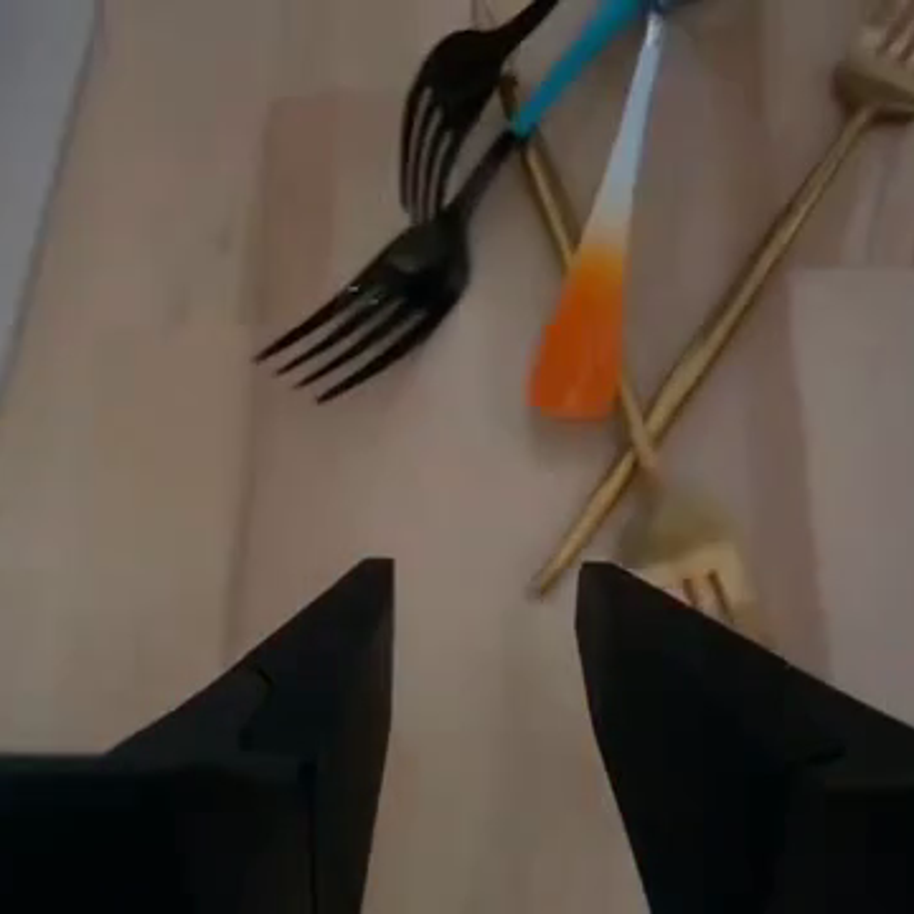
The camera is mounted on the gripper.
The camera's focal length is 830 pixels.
Would nudging the gold fork at (907, 62) a little to the left in the camera's view make the gap between the gold fork at (907, 62) and the gripper smaller or larger?
Answer:
smaller
In photo terms, if a rope tied to the gold fork at (907, 62) is pulled rightwards, does the gold fork at (907, 62) move away from the centre or toward the centre?
Answer:
away from the centre
Would an arrow drawn from the gripper pointing away from the thin gold handle at (714, 333) aim to the left or right?
Answer:
left
